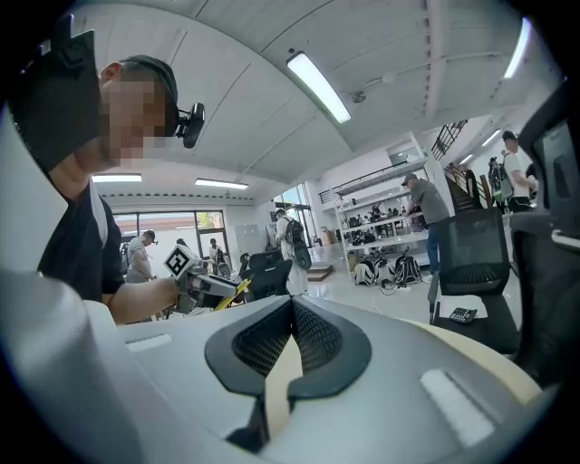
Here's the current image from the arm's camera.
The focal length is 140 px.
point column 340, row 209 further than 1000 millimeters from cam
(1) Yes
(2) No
1
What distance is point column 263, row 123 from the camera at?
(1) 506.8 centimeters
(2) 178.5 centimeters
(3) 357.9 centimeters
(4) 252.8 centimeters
2
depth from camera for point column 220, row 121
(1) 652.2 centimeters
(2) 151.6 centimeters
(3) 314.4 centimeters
2
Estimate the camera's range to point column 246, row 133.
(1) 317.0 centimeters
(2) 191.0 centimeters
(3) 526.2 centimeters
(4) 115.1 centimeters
2
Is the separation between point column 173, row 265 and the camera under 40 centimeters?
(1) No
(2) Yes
2
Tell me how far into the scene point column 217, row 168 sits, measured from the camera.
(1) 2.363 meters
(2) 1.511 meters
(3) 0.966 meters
1
